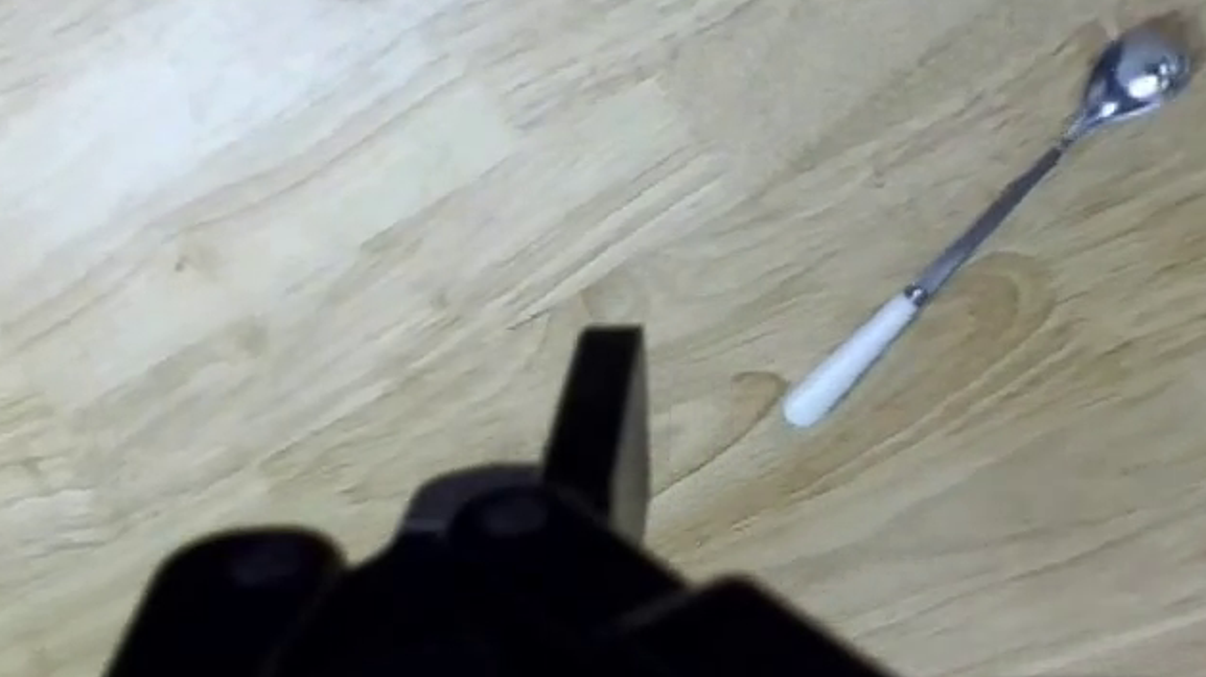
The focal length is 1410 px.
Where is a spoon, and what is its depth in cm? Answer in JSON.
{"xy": [1139, 68], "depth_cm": 40.4}
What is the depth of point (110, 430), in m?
0.540
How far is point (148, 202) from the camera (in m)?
0.502
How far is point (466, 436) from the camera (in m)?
0.508
